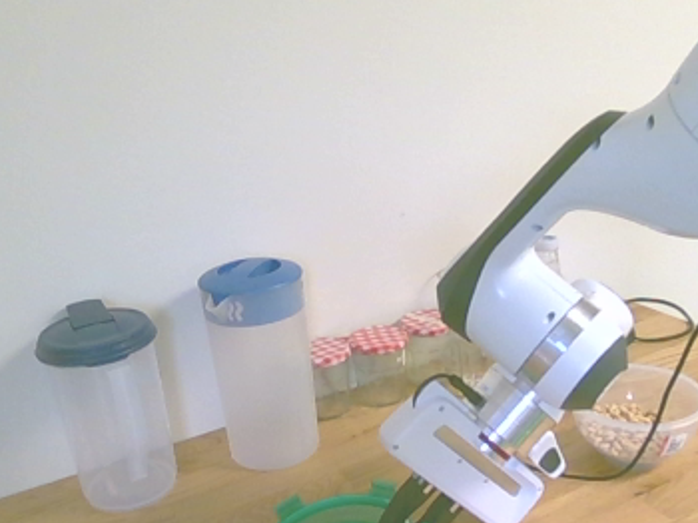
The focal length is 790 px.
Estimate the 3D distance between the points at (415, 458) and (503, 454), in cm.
9.0
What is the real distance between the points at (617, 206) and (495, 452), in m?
0.301
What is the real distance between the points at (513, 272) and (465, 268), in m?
0.041
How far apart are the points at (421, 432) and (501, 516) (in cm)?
15.1
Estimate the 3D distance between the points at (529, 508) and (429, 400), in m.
0.184
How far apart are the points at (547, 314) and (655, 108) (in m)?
0.203
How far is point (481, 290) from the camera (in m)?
0.679
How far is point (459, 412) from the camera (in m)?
0.750
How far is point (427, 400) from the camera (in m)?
0.742
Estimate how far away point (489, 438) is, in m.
0.782
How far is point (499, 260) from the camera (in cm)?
66.1
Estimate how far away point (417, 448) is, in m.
0.746
